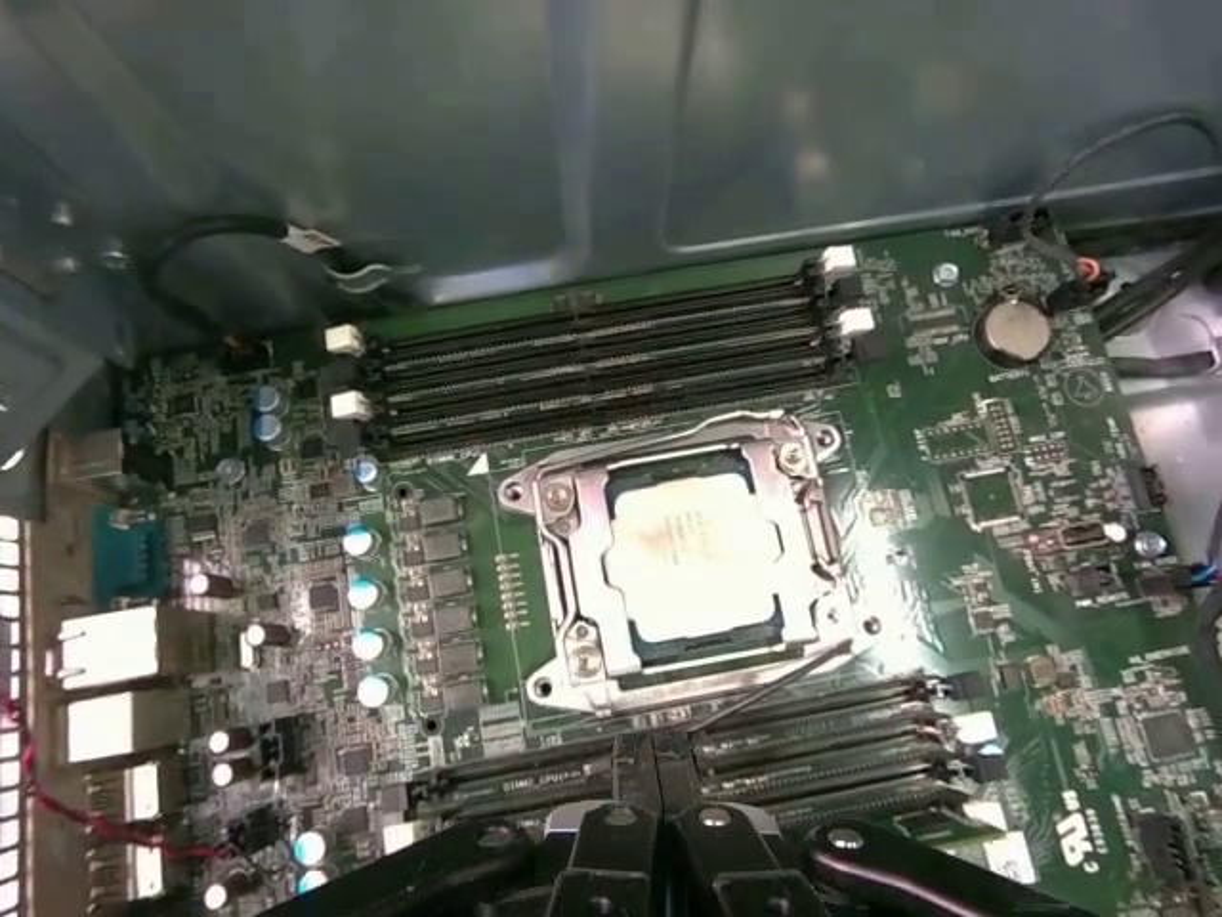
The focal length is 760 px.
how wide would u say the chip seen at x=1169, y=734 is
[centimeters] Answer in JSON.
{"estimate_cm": 1.3}
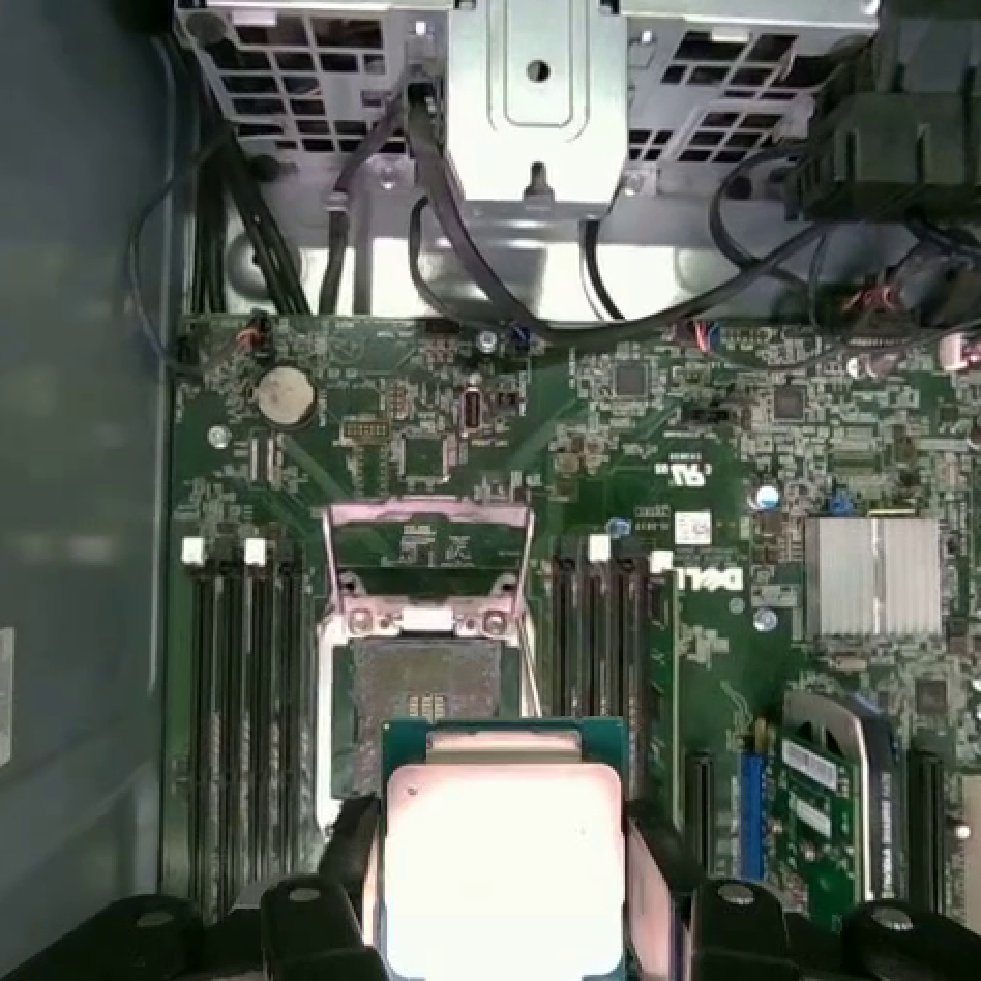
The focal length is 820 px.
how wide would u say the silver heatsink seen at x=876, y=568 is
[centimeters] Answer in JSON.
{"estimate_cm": 4.7}
